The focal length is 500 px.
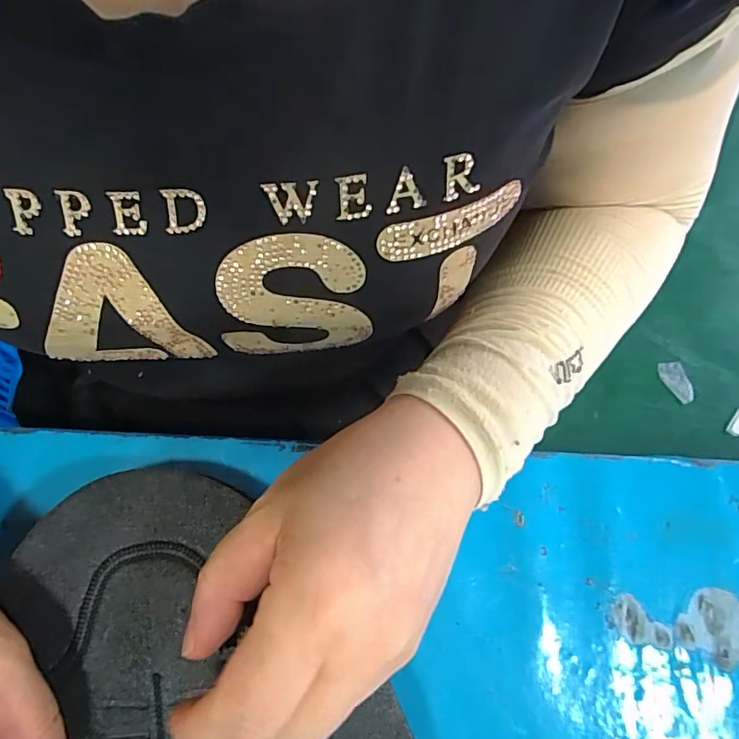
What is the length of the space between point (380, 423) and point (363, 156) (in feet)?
0.282

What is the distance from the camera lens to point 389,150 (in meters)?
0.170

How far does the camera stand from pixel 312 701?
0.133 meters

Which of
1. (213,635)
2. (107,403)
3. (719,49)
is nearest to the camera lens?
(213,635)

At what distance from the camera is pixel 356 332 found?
21.4 centimetres

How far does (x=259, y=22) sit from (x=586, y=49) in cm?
9.8

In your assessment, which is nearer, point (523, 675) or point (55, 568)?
point (55, 568)

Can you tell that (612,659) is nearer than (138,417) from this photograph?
Yes

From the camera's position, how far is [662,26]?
0.195 metres

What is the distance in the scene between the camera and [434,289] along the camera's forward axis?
21.1 cm

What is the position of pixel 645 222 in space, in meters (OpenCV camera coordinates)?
(0.125, -0.065, 0.270)

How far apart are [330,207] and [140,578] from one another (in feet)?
0.556

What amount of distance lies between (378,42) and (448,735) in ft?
0.891

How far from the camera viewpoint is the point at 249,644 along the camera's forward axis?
132 millimetres

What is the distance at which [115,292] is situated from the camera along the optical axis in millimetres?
177

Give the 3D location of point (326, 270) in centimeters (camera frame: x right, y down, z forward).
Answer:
(-1.8, -3.5, 19.0)

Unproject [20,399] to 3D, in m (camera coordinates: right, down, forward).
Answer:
(-0.292, 0.025, 0.382)

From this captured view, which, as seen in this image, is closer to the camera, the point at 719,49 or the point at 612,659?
the point at 719,49

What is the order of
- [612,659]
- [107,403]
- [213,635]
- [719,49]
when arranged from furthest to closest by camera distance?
1. [107,403]
2. [612,659]
3. [719,49]
4. [213,635]

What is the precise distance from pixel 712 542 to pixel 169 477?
0.273 metres

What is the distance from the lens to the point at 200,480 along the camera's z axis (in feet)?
0.713

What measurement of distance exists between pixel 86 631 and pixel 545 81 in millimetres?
260

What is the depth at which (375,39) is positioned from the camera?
151 millimetres
